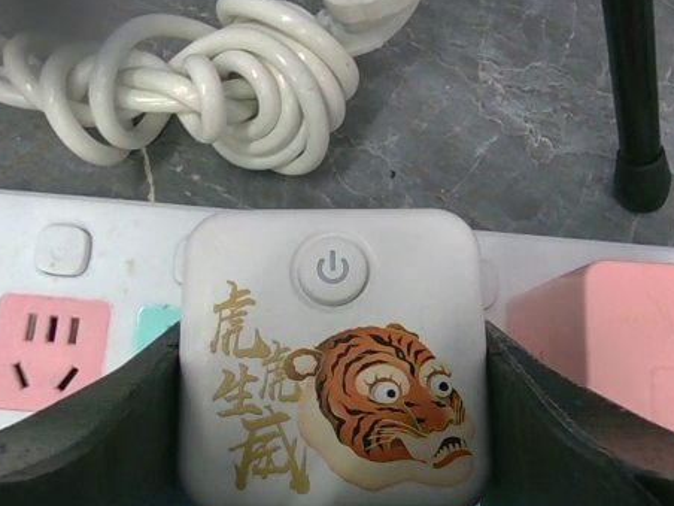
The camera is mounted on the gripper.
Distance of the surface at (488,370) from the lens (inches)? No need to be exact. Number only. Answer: 5
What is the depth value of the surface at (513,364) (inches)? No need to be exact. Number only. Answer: 4
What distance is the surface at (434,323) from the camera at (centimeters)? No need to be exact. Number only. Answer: 12
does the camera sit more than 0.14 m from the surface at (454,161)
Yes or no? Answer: Yes.
